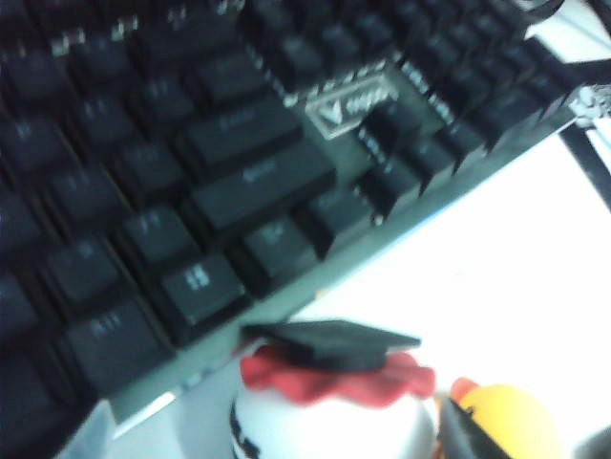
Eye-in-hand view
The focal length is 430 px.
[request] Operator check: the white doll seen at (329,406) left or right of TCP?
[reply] right
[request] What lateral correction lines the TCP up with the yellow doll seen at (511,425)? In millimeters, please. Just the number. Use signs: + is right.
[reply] +60
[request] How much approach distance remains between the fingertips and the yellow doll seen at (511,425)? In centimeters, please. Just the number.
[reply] 0.9
